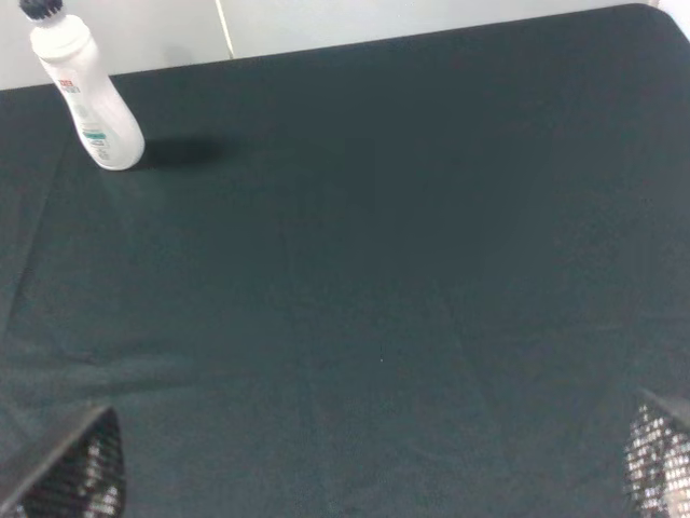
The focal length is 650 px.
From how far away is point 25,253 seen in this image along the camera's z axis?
50.5 cm

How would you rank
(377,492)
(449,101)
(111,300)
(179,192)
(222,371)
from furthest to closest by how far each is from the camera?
1. (449,101)
2. (179,192)
3. (111,300)
4. (222,371)
5. (377,492)

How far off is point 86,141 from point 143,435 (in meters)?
0.258

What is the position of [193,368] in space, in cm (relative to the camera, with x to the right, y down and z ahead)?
(-10.0, 7.1, 43.2)

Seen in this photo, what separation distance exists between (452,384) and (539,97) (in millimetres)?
303

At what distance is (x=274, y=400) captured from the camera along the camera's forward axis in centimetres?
41.4

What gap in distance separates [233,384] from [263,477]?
0.215ft

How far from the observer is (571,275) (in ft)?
1.520

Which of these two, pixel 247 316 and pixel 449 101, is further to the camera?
pixel 449 101

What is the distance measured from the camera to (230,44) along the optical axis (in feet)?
2.146

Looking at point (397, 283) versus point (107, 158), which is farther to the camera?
point (107, 158)

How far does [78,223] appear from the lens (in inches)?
20.54

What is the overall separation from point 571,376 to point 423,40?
38.6cm

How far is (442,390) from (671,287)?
0.177 metres

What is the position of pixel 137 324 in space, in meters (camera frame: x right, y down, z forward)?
(-0.145, 0.044, 0.457)

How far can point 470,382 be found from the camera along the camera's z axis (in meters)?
0.415

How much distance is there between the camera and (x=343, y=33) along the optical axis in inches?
25.94

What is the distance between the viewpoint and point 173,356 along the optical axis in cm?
43.8

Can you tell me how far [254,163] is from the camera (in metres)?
0.556

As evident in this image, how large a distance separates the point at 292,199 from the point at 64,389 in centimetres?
21.6

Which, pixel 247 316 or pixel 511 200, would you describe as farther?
pixel 511 200

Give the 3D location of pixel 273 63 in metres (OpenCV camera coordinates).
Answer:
(-0.072, -0.194, 0.648)

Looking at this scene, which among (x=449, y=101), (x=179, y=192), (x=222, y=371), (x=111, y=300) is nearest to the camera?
(x=222, y=371)
